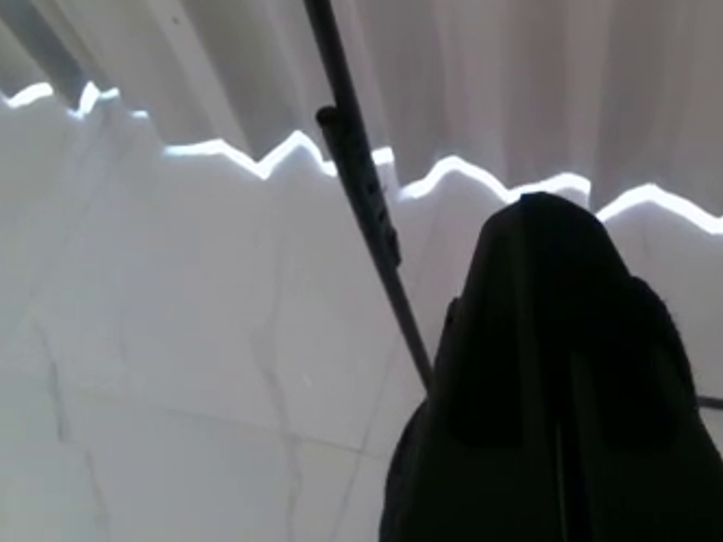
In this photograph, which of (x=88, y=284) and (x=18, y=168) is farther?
(x=18, y=168)

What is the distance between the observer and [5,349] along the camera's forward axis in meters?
1.53

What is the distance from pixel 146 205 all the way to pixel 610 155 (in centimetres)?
98.9

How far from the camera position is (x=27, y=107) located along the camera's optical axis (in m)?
1.83

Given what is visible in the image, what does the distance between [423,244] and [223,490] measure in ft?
1.92

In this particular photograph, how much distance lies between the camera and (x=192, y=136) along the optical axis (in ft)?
5.41

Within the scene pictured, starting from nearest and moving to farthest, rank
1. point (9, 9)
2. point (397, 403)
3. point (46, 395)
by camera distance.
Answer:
point (397, 403)
point (46, 395)
point (9, 9)

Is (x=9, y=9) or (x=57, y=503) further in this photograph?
(x=9, y=9)

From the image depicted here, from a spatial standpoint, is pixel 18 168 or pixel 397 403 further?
pixel 18 168

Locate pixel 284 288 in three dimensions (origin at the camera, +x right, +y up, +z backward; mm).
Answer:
(-146, -35, -1453)

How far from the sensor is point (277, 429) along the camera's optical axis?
4.345 ft

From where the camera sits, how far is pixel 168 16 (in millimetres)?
1324

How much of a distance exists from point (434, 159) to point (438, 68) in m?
0.23

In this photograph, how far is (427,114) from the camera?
1.38 metres

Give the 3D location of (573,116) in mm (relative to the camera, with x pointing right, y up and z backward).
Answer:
(396, 287, -1265)

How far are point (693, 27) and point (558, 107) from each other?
292mm

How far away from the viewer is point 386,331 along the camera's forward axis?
1.36 meters

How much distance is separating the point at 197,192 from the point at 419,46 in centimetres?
61.9

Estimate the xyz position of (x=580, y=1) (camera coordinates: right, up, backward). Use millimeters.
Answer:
(342, 423, -1052)

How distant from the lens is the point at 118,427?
139.3cm

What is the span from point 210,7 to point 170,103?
326 mm

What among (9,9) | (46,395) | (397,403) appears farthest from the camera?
(9,9)

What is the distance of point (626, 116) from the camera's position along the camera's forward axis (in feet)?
3.96
